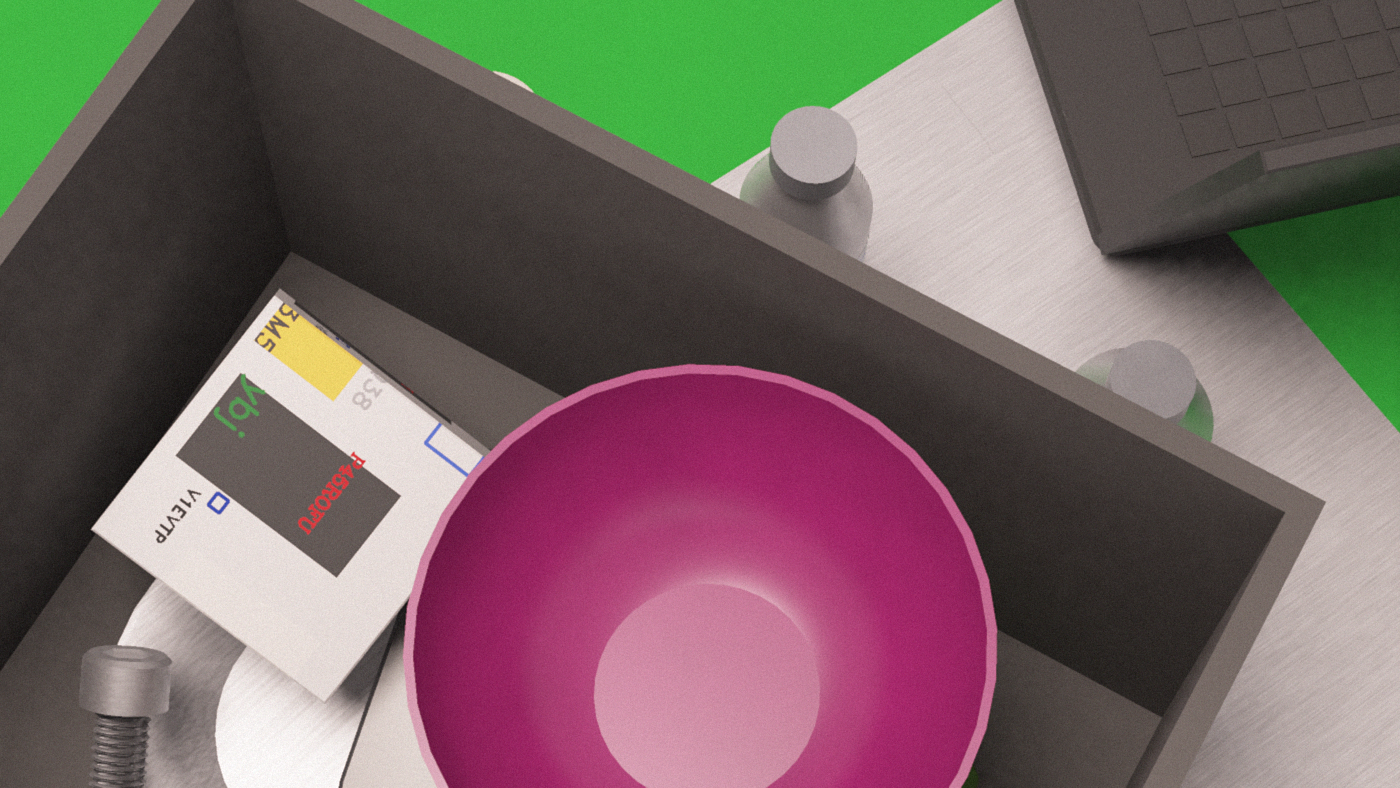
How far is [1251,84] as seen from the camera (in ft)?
3.873

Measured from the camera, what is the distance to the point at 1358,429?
3.731 feet

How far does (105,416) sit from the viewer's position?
3.455 ft

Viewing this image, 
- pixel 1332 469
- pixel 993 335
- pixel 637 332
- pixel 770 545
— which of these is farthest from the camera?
pixel 1332 469

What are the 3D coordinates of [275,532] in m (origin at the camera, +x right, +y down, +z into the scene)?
(-0.147, 0.048, 1.015)

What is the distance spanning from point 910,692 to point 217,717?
0.279 meters

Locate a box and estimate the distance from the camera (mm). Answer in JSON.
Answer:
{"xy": [295, 496], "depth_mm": 1014}

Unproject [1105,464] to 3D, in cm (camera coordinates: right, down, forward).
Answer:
(12.8, 2.2, 92.5)

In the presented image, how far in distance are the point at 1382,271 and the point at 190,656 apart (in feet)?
1.604

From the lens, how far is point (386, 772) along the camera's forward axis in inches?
41.27

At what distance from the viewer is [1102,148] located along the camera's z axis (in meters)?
1.168

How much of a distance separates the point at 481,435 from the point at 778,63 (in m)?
0.203

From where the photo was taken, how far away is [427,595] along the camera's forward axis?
3.004 feet

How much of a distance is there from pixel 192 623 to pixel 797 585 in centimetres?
24.5

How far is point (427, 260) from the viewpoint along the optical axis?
3.551ft

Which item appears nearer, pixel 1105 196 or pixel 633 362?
pixel 633 362

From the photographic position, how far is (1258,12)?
1193 millimetres

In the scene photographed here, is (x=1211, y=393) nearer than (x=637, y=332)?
No
